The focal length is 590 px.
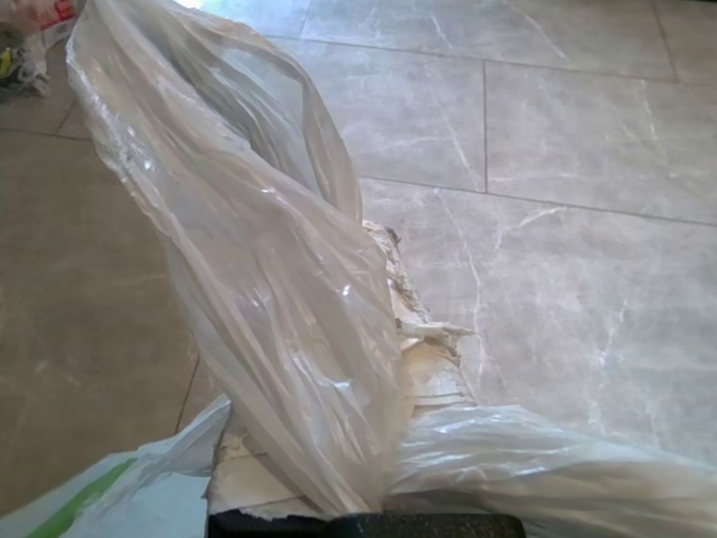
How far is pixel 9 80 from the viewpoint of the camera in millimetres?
1111

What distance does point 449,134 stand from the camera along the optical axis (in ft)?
3.83

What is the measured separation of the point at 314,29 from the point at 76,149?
61.5 centimetres

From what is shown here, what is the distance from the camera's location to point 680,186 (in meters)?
1.14

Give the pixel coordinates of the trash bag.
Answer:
(248, 213)

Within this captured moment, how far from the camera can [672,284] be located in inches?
39.18

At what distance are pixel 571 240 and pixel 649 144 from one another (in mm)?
330

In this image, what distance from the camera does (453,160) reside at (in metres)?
1.12

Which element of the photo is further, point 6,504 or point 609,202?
point 609,202

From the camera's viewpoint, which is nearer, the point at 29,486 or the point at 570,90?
the point at 29,486

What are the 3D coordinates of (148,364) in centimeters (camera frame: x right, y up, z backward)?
(-29.8, -13.5, -80.6)

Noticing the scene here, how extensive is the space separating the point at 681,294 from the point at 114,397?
871 millimetres

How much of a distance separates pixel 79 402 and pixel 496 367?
58.3cm

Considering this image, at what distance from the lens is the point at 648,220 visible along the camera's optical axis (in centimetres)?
107.9

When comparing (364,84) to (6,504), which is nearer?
(6,504)

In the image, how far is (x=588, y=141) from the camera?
3.915 feet

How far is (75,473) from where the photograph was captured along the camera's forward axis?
0.70 meters

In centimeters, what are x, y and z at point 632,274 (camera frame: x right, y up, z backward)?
(43.3, -0.9, -100.0)
